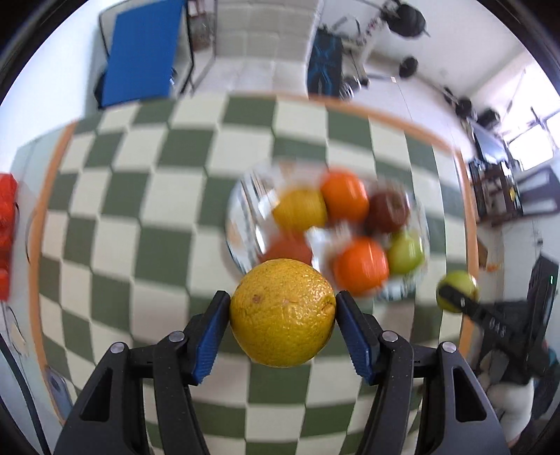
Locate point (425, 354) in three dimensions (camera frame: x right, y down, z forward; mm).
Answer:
(57, 47, 62)

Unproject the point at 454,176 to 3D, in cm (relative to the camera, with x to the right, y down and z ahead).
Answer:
(37.8, -13.1, 33.9)

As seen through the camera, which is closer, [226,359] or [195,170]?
[226,359]

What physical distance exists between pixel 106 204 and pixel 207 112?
8.32 inches

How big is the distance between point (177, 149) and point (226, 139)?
7.4cm

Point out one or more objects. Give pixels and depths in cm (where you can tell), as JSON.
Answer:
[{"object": "patterned plate", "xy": [242, 224], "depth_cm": 23.7}, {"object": "blue chair", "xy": [144, 53]}]

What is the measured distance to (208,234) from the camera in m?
0.26

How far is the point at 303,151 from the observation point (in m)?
0.29

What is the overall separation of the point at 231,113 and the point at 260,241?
0.21 metres

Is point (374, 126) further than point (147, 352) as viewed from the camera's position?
Yes

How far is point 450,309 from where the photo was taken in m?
0.19

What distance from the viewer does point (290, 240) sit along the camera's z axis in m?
0.21

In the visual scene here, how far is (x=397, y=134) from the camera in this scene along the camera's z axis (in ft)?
1.08

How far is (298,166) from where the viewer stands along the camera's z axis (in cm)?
25.9

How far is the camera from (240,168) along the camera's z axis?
0.902 ft

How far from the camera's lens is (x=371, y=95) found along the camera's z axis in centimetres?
128.3

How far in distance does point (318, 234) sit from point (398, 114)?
5.370 ft

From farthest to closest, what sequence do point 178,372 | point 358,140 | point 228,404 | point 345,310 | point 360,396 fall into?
point 358,140 → point 360,396 → point 228,404 → point 345,310 → point 178,372
